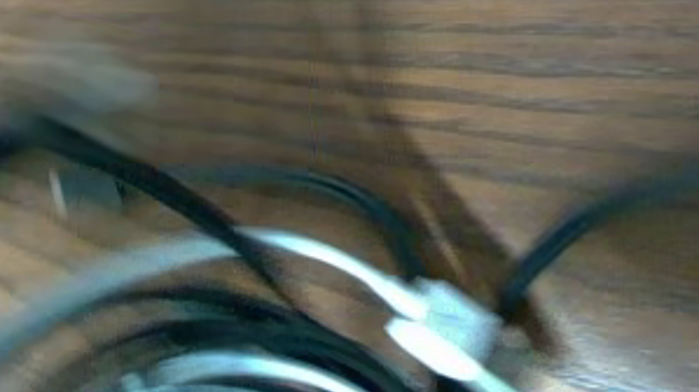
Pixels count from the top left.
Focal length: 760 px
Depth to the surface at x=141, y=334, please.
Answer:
About 19.4 centimetres.
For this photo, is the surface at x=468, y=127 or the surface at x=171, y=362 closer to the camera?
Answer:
The surface at x=468, y=127.
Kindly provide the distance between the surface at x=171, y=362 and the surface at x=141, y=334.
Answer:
About 1.5 centimetres.
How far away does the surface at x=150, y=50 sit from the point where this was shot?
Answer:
About 20.3 centimetres.
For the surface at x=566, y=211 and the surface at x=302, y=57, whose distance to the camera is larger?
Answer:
The surface at x=302, y=57.
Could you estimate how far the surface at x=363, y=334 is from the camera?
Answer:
About 16.3 centimetres.
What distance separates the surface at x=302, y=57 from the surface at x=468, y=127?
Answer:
About 4.5 centimetres.
